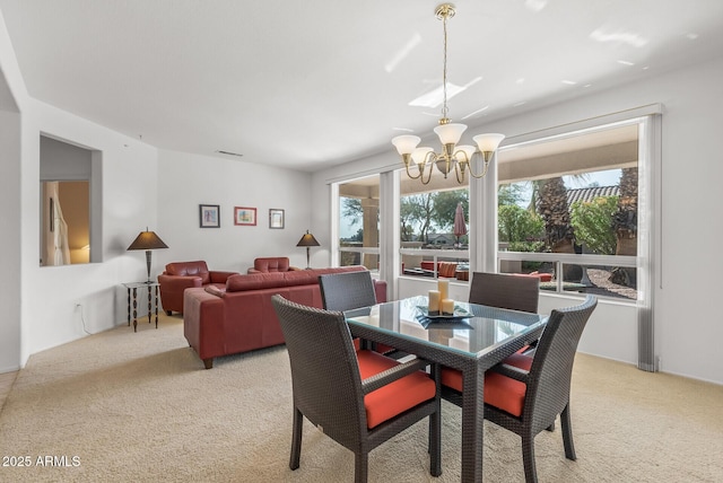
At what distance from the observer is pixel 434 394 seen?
5.65ft

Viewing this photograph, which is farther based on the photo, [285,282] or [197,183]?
[197,183]

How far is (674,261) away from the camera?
2912mm

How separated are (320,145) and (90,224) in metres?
3.27

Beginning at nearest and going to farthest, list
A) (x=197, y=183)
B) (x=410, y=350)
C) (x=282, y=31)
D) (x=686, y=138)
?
(x=410, y=350), (x=282, y=31), (x=686, y=138), (x=197, y=183)

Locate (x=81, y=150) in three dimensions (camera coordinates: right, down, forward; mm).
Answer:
(-3806, -1238, 4570)

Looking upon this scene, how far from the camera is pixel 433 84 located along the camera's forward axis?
122 inches

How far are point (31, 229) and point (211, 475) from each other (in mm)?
3174

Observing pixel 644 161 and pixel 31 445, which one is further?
pixel 644 161

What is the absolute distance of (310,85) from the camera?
3.12 meters

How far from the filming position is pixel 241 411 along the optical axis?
236 centimetres

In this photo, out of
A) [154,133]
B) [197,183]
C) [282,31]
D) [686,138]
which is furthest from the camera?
[197,183]

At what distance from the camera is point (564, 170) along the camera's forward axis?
12.2 feet

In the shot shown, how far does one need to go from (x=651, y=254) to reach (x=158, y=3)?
4.26 m

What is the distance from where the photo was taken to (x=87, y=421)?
2.22 metres

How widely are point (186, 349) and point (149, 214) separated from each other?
264 cm

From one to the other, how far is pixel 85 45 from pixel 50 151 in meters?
2.98

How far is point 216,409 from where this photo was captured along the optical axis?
239 cm

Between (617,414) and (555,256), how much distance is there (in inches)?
71.7

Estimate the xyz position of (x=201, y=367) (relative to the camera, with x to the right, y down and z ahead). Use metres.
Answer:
(-1.49, 1.18, 3.14)

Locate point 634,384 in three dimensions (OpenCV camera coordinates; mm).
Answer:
(2217, 1161, 2729)

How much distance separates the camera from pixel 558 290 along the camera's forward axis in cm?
371

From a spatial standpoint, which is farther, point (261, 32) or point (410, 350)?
point (261, 32)
